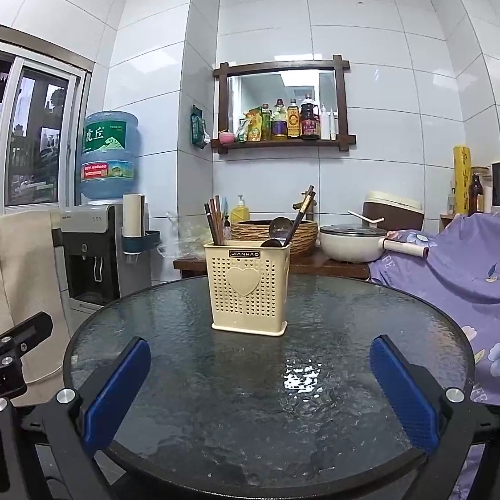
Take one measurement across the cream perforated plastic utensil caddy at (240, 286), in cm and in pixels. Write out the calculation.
Real size ~ 13.4 cm
Edge pixels: (209, 285), (286, 289)
Size in the image = sqrt((286 - 209)**2 + (289 - 285)**2) = 77 px
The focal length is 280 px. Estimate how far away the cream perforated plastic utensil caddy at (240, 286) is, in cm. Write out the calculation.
Depth = focal length * real size / size in the image = 280 * 13.4 / 77 = 48.7 cm
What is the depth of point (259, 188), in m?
1.461
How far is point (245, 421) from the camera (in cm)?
26.3
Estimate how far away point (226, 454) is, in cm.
21.4
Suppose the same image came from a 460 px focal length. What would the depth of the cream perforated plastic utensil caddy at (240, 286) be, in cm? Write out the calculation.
Depth = focal length * real size / size in the image = 460 * 13.4 / 77 = 80.1 cm
